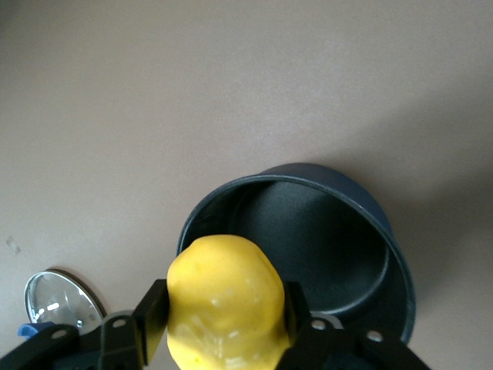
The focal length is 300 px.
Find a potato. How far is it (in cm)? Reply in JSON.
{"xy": [225, 301], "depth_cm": 13.1}
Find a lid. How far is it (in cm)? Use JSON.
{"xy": [58, 297], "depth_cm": 42.7}
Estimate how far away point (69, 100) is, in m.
0.368
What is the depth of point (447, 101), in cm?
21.9
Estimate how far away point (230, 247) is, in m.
0.145
